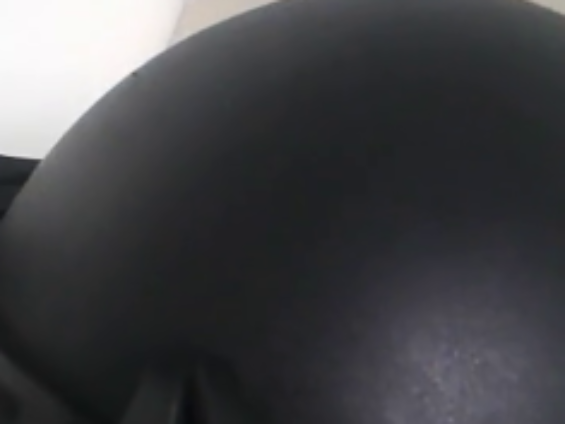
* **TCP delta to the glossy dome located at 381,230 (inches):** 1.0 right, 1.3 up, 0.2 back
